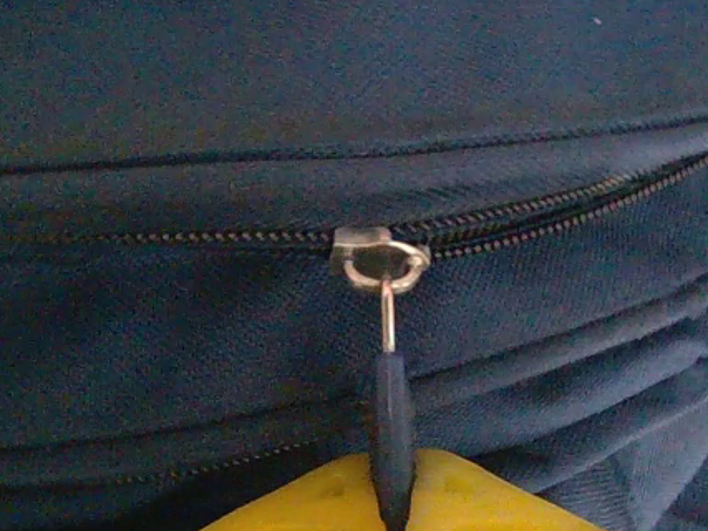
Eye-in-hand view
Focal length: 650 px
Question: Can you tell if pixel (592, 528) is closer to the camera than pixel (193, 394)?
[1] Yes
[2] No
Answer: 1

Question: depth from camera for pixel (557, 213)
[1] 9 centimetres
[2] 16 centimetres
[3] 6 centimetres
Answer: 1

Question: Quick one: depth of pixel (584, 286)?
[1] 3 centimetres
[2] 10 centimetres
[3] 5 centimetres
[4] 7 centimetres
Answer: 2

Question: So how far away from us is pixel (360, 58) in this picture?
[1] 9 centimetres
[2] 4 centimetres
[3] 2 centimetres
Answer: 1

